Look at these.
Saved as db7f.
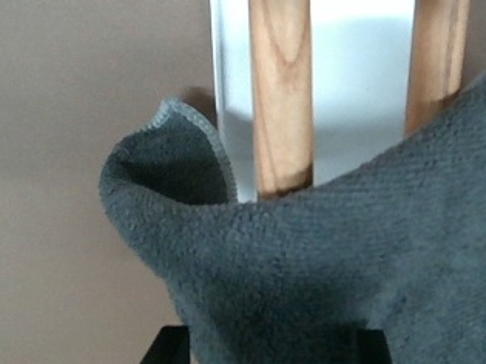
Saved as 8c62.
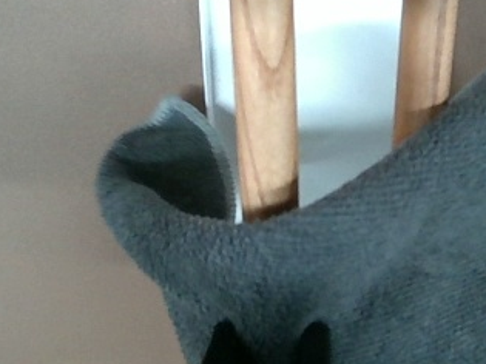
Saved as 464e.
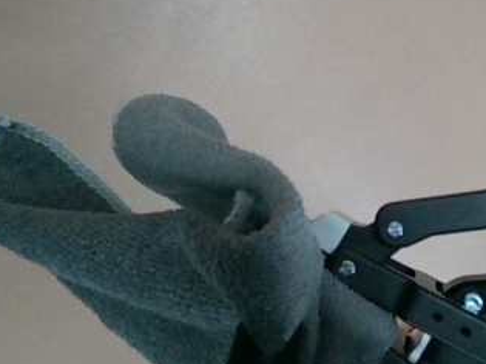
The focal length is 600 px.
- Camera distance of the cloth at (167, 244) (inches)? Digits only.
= 6.2
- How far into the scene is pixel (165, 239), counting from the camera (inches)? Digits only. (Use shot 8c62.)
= 6.5
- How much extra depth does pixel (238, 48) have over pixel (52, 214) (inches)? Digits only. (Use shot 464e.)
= 13.6
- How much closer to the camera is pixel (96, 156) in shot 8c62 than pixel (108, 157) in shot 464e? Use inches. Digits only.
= 8.6
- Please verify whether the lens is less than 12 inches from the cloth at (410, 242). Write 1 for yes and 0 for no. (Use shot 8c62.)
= 1
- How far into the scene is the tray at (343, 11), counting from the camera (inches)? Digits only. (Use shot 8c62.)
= 9.8
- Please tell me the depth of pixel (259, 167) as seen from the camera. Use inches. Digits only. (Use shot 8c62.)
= 5.8
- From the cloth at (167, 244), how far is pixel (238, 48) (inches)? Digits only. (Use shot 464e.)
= 14.8
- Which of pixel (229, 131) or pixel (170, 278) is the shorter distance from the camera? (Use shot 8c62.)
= pixel (170, 278)
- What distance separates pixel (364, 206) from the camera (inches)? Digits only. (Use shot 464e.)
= 27.7
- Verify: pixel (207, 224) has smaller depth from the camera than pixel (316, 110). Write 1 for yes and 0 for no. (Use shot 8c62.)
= 1
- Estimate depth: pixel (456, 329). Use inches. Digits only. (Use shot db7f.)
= 7.2
